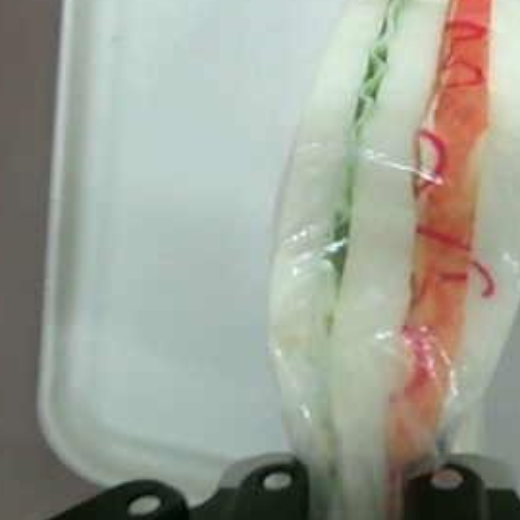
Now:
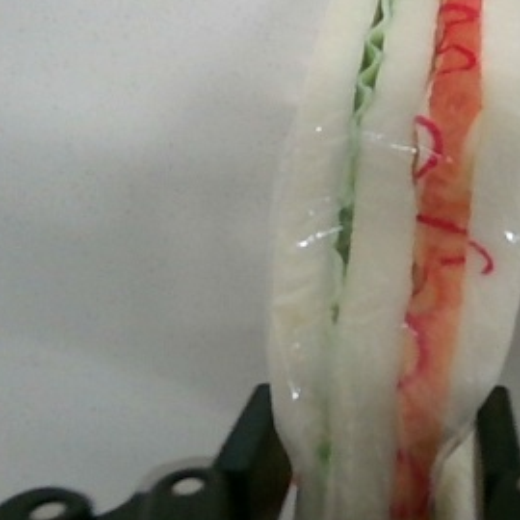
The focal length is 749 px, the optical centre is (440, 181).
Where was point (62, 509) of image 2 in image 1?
on the gripper
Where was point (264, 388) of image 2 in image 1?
on the gripper
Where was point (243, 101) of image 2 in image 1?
hidden
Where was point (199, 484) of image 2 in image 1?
on the gripper
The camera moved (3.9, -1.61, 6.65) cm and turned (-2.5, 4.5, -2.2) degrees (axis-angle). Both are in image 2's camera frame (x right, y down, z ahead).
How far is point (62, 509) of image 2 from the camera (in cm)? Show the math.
Match in image 1: it moves with the camera, so can't triangulate
Depth by eye ~ 10.8 cm
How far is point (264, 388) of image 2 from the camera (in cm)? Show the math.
Match in image 1: it moves with the camera, so can't triangulate
Depth by eye ~ 15.4 cm
